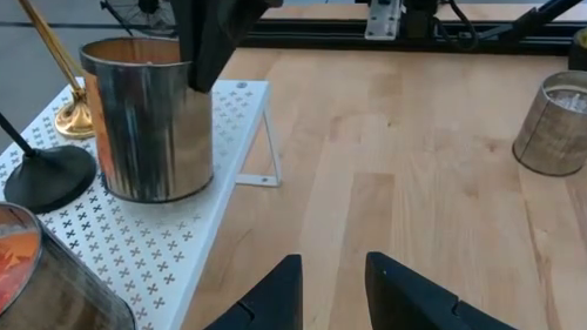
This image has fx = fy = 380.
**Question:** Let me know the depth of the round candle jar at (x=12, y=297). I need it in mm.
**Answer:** 134mm

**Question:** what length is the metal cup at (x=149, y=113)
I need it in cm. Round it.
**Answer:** 11cm

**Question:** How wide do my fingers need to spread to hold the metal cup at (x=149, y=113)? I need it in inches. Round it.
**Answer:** 3in

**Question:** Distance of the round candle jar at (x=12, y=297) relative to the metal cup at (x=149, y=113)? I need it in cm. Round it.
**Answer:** 12cm

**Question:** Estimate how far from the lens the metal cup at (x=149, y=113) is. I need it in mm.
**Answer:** 214mm

